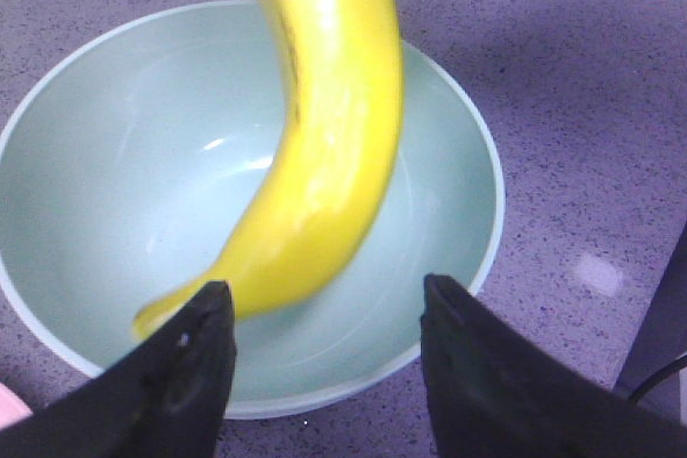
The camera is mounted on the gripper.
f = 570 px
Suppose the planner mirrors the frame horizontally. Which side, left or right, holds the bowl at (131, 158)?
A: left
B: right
B
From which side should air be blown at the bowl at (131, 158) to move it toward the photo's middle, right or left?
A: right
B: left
B
